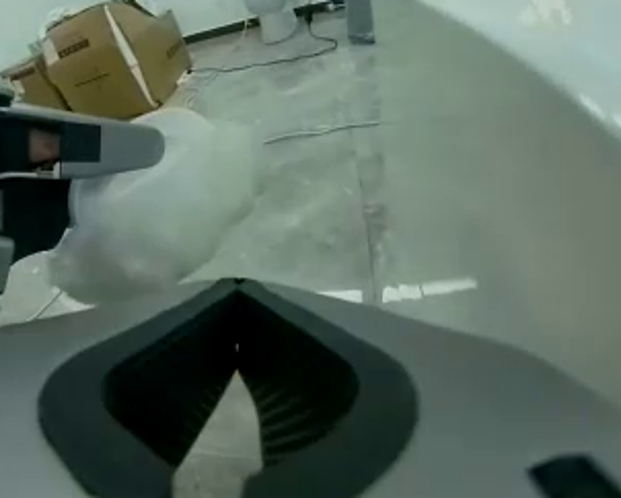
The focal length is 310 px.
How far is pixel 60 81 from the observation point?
119.1 centimetres

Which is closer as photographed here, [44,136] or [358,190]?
[44,136]

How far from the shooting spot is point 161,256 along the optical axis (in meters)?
0.17

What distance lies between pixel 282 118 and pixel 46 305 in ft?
3.49

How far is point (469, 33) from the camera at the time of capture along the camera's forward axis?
0.17 m

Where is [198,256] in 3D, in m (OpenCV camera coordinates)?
(-0.068, 0.007, 0.190)

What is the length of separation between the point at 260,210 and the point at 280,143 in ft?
1.06

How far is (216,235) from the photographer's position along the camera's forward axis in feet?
0.64

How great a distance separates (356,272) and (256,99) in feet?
3.27

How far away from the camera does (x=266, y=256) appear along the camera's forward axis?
0.77m

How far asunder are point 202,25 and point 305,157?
2.34 meters

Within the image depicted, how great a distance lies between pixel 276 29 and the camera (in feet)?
5.90

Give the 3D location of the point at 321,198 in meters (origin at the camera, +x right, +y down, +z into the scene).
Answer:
(0.033, -0.134, 0.857)

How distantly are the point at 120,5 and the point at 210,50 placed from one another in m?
1.09

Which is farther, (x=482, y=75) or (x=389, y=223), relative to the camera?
(x=389, y=223)

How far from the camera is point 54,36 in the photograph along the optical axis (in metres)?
1.00

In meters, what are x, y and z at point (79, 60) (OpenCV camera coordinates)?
(-1.188, -0.899, 1.102)

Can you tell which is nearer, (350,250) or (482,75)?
(482,75)

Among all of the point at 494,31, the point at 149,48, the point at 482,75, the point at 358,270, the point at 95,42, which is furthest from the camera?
the point at 149,48

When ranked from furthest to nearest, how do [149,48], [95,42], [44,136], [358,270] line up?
[149,48]
[95,42]
[358,270]
[44,136]

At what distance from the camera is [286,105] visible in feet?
3.99

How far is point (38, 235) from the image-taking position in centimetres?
15.1

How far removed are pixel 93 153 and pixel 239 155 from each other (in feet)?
0.33
